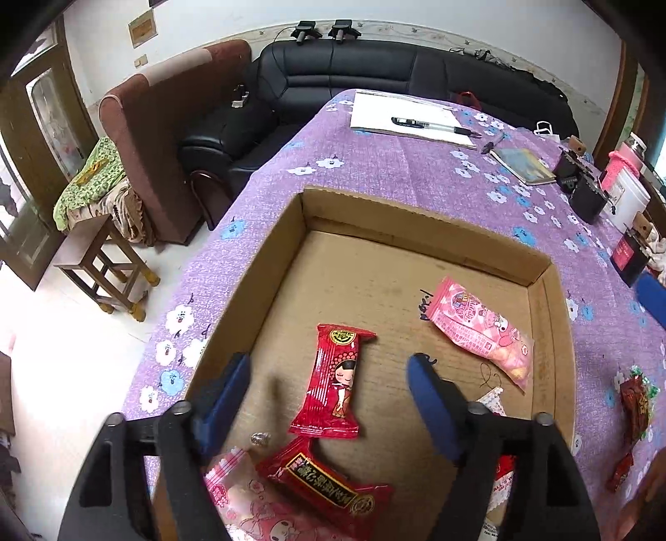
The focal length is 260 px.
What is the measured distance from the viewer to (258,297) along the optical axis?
148 mm

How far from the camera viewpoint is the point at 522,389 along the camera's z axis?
0.124 m

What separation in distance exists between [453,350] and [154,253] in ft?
5.031

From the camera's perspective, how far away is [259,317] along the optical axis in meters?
0.151

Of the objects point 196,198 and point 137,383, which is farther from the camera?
point 196,198

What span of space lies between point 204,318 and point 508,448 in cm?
17.2

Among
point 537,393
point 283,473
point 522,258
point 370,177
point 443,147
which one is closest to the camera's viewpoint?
point 283,473

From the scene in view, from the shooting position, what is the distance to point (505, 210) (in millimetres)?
218

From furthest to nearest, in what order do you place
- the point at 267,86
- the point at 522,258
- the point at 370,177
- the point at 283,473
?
1. the point at 267,86
2. the point at 370,177
3. the point at 522,258
4. the point at 283,473

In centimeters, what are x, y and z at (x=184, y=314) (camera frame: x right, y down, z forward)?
(-9.9, 1.9, 15.5)

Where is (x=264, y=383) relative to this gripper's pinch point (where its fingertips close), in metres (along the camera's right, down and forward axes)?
(-0.037, 0.020, 0.005)

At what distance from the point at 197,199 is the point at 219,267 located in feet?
4.026

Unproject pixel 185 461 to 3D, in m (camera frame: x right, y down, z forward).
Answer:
(-0.038, 0.046, 0.048)

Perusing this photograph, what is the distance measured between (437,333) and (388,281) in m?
0.048

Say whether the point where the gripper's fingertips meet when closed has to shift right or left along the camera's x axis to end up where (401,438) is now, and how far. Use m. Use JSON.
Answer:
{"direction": "right", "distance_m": 0.039}

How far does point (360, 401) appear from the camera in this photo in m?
0.130

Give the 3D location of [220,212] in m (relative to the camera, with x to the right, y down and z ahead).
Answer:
(-0.542, -0.376, 1.160)

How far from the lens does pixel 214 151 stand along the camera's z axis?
87.6 centimetres

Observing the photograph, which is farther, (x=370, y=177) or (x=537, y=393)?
(x=370, y=177)

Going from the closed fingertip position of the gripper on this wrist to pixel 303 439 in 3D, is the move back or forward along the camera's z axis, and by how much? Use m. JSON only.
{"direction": "back", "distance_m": 0.020}

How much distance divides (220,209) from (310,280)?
1174mm

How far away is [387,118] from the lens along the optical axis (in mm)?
319

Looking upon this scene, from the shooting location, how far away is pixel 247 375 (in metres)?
0.107

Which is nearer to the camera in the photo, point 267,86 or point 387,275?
point 387,275

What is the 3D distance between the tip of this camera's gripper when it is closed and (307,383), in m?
0.023

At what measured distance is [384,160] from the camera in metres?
0.255

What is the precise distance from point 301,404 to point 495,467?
4.13 inches
